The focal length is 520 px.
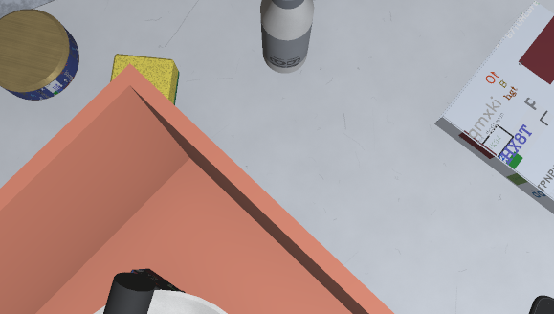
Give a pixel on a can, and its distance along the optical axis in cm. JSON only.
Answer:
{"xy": [31, 55], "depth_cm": 49.8}

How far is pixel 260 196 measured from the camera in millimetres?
287

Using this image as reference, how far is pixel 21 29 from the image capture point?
0.503m

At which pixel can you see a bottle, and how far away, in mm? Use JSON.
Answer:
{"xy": [286, 19], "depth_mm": 427}

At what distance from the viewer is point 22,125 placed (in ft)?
1.708

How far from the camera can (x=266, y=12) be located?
1.424ft

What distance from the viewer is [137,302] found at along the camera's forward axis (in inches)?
11.67

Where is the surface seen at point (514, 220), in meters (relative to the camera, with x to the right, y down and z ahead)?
(0.229, 0.062, 0.505)

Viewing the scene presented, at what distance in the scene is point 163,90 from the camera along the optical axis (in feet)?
1.618

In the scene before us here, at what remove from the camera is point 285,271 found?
49.1 centimetres

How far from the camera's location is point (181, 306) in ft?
1.126
